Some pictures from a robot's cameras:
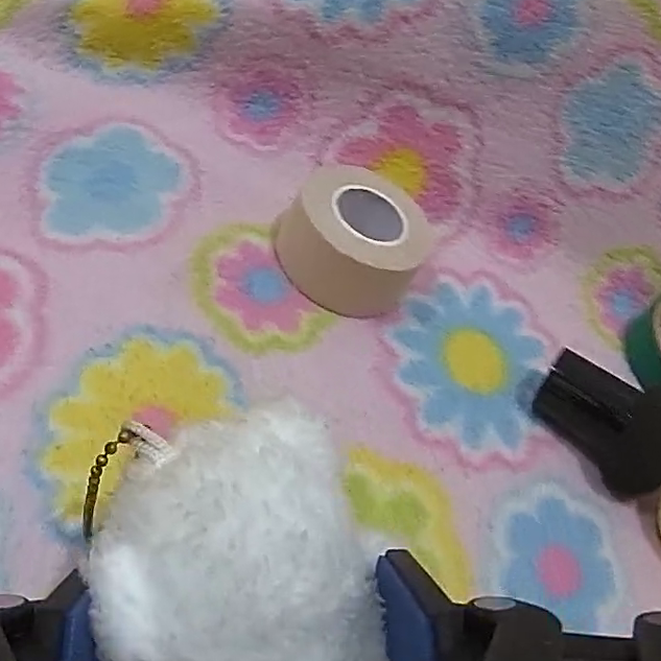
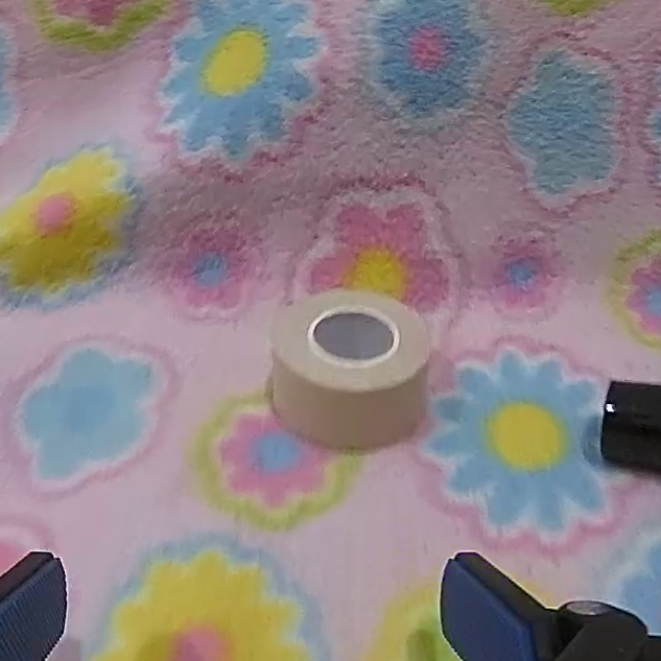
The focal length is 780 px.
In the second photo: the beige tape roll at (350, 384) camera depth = 0.216 m
